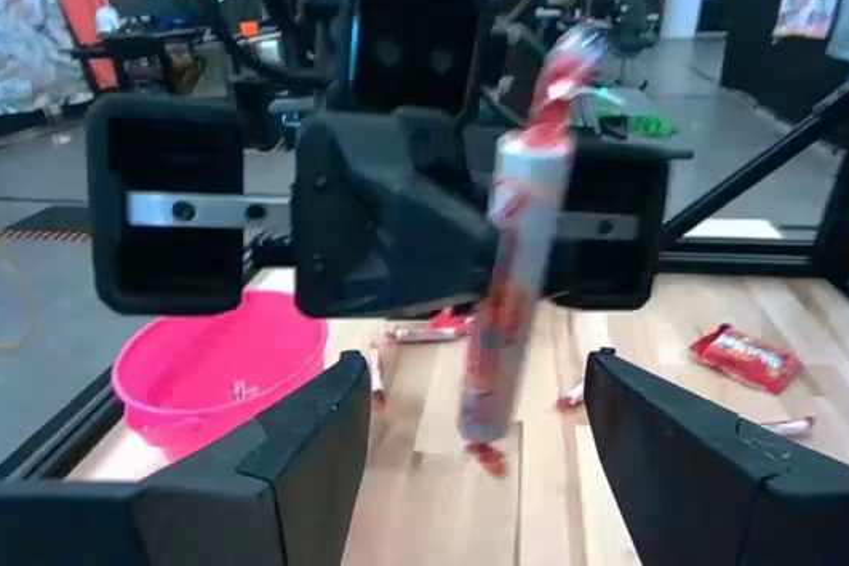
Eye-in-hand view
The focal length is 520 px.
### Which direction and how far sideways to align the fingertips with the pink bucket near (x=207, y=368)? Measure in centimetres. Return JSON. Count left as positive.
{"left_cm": 19.9}

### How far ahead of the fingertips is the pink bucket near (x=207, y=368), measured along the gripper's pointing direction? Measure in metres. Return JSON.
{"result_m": 0.282}

